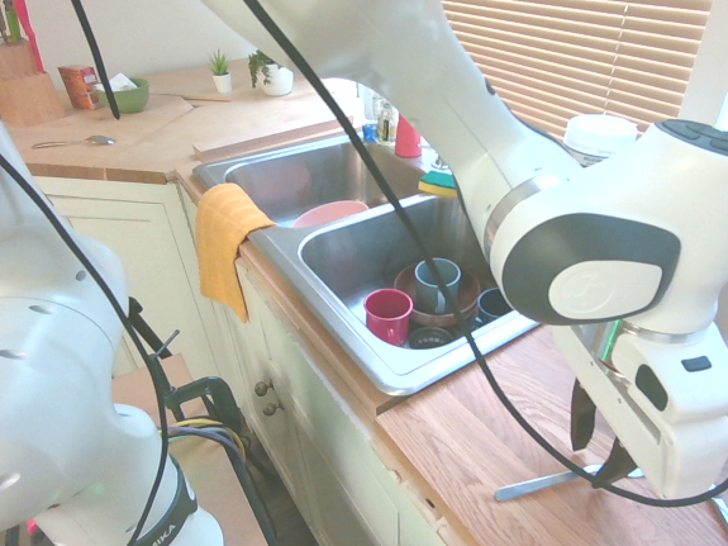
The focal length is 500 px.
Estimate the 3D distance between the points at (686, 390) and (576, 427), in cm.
18.7
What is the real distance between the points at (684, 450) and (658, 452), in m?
0.036
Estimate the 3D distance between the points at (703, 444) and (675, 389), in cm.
4.4
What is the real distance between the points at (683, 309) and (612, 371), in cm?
8.6
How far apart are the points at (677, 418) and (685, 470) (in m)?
0.045
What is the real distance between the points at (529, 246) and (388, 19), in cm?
14.7
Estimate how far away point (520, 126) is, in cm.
38.3
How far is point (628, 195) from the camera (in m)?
0.297
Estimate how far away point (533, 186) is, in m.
0.324
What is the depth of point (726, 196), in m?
0.292
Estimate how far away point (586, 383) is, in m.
0.463
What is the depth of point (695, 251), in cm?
31.0
